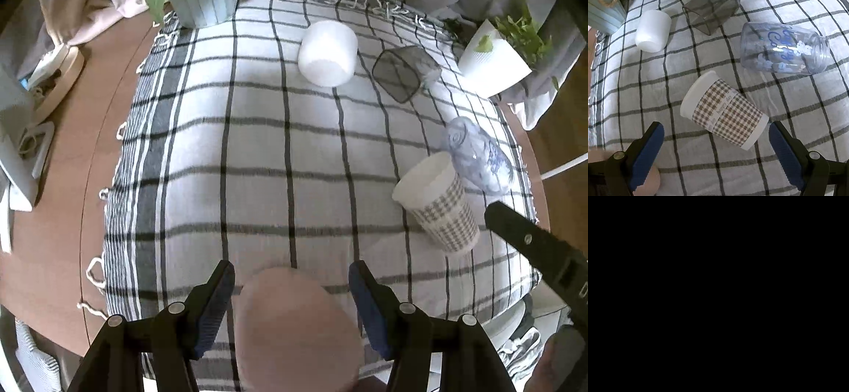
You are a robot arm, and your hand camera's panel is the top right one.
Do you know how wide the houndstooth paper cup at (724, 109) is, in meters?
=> About 0.058 meters, judging by the image.
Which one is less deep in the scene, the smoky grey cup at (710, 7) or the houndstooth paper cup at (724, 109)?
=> The houndstooth paper cup is closer.
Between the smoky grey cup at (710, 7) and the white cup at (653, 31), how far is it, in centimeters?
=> It comes to 10.9 centimeters.
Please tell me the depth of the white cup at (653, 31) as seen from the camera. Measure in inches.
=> The white cup at (653, 31) sits about 9.9 inches away.
